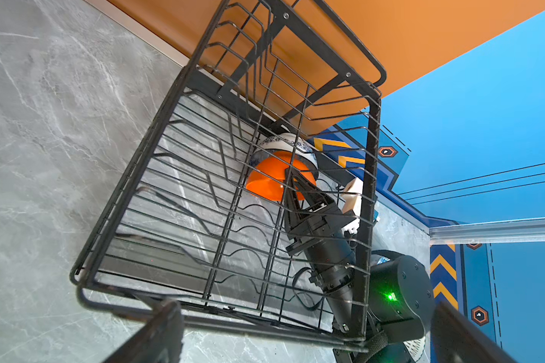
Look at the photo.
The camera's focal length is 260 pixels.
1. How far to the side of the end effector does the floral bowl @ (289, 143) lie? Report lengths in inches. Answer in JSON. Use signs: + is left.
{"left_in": 1.0}
